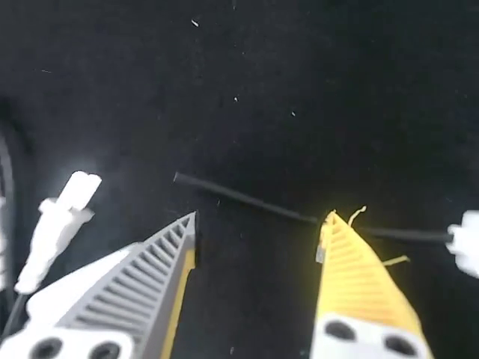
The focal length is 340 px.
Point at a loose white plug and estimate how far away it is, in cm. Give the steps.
Pixel: (55, 224)
Endpoints: (21, 269), (94, 174)
Span in pixels = √((94 − 21)² + (269 − 174)²) = 120 px
Physical span ≈ 5.2 cm
Depth = focal length × physical span ÷ span in pixels = 340 × 5.2 ÷ 120 = 14.7 cm
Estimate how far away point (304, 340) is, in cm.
16.0
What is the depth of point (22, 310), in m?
0.142
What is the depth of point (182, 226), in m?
0.116
